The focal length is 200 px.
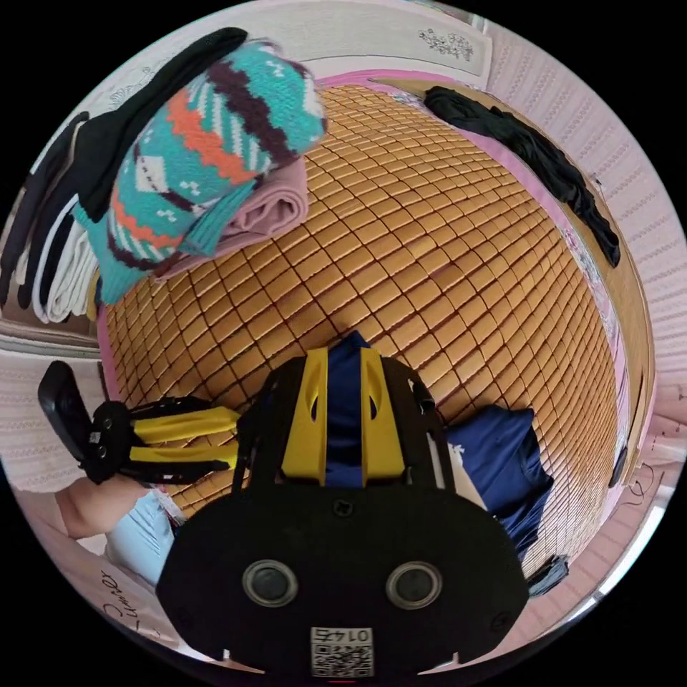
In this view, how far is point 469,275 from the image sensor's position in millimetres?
189

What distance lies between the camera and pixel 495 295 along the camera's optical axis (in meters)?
0.186

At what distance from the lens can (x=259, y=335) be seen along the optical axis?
0.189 metres

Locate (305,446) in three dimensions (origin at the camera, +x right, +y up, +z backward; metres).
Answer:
(-0.014, -0.033, -0.065)

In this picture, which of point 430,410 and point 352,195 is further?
point 352,195

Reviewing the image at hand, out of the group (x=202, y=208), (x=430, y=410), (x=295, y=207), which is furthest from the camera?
(x=295, y=207)

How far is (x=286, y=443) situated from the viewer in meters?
0.066

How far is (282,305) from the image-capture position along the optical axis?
0.629 ft

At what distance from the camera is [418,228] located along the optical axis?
195 millimetres

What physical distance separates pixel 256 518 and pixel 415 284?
0.210 metres

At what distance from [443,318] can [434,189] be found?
0.182 meters

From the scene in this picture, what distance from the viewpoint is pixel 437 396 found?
18.1 cm

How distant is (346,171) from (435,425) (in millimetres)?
302

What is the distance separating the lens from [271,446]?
64 millimetres

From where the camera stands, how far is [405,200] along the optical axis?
7.78 inches

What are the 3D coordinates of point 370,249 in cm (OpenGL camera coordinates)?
(2.6, 10.6, -19.3)

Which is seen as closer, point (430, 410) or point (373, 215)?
point (430, 410)

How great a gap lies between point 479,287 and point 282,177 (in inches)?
9.39

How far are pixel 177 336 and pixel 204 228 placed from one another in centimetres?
13.0

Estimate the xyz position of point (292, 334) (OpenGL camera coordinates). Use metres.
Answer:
(-0.051, 0.016, -0.189)

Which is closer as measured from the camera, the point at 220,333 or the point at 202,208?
the point at 202,208

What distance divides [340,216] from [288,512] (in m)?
0.249

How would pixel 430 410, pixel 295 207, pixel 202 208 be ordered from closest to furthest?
pixel 430 410
pixel 202 208
pixel 295 207
